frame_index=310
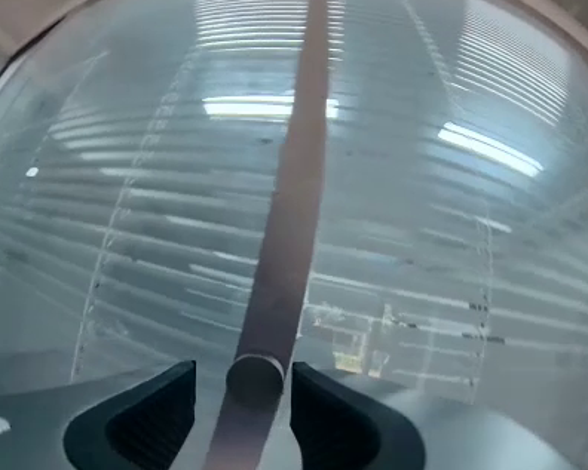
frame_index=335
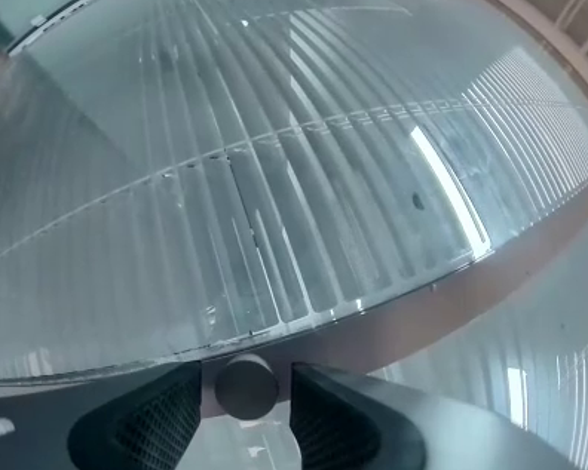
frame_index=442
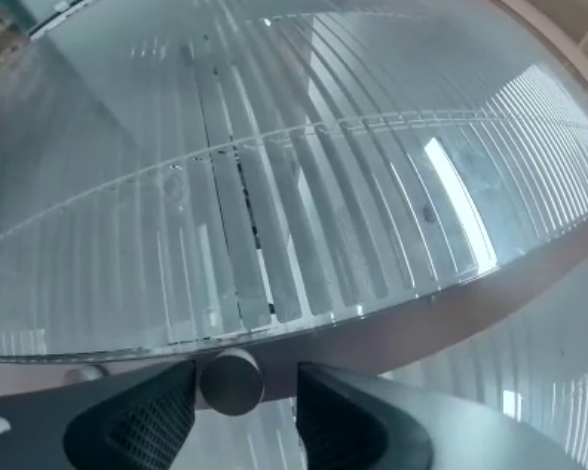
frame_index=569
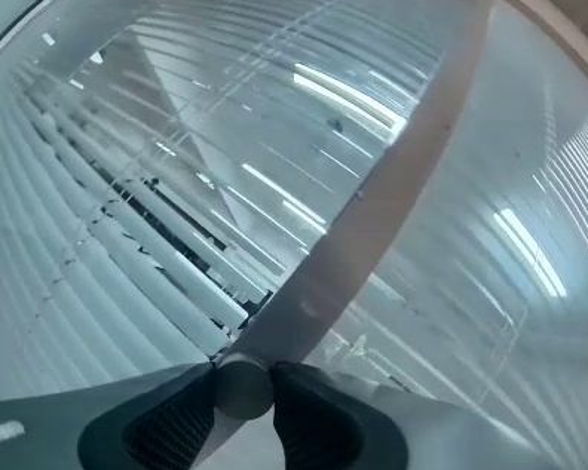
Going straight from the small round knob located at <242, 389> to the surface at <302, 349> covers 1.5 inches.
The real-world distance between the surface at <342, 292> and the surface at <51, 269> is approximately 9.4 inches.
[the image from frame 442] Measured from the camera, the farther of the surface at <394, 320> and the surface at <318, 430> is the surface at <394, 320>.
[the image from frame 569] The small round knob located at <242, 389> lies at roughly 3.6 inches from the camera.
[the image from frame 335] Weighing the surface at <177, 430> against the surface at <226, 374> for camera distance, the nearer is the surface at <177, 430>.
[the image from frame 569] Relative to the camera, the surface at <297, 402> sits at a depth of 3.2 inches.
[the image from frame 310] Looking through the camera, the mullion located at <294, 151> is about 6.0 inches away.
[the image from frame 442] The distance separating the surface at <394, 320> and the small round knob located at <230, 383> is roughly 3.5 inches.
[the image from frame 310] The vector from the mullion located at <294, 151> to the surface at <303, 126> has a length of 1.0 inches.
